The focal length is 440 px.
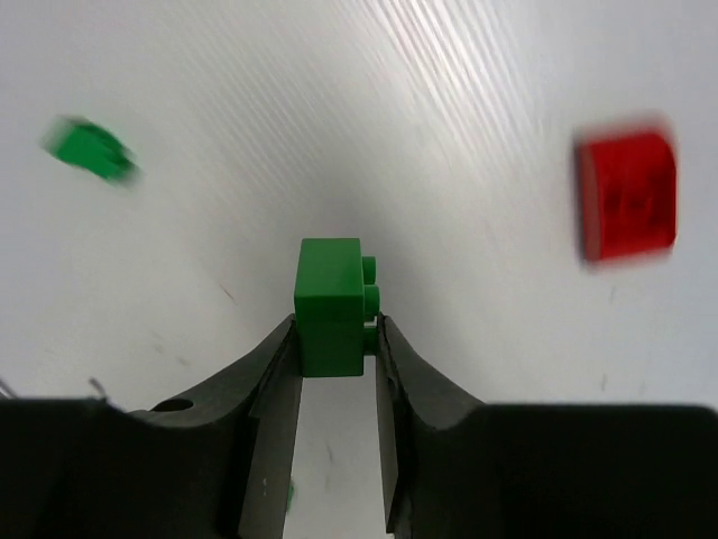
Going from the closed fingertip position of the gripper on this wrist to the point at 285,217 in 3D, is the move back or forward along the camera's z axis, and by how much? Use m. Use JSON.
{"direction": "forward", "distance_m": 0.066}

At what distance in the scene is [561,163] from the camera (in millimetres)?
198

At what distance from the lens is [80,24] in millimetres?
192

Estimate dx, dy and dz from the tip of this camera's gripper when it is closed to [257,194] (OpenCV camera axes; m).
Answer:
(-0.043, -0.056, 0.063)

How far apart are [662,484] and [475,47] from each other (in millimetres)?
192

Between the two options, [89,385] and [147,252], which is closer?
[147,252]

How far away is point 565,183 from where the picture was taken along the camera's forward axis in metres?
0.20

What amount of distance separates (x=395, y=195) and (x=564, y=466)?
18.5 centimetres

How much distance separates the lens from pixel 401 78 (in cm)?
19.0

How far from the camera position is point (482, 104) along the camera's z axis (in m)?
0.19

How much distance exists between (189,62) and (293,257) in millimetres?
100

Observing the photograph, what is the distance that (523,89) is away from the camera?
18.8 centimetres

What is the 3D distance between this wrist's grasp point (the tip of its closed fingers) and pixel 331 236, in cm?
7.7

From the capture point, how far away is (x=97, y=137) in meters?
0.20

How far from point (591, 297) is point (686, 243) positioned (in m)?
0.05

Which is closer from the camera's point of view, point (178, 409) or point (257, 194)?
point (178, 409)

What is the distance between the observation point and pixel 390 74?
0.624 ft

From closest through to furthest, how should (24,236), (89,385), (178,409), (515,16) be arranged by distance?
(178,409), (515,16), (24,236), (89,385)

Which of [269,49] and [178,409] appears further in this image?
[269,49]

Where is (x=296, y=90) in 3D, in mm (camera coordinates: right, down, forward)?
(-28, -83, 195)

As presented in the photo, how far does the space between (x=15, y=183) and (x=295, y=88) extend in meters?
0.15

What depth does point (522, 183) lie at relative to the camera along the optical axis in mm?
202

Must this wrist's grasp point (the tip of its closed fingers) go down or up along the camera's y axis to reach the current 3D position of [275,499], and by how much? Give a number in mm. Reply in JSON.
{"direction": "down", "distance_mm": 30}

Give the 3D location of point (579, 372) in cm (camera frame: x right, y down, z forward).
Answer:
(11.8, 5.1, 23.4)

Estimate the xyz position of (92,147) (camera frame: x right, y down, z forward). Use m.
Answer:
(-0.121, -0.058, 0.197)

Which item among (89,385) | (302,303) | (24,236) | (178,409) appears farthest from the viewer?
(89,385)

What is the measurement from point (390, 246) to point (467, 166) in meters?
0.05
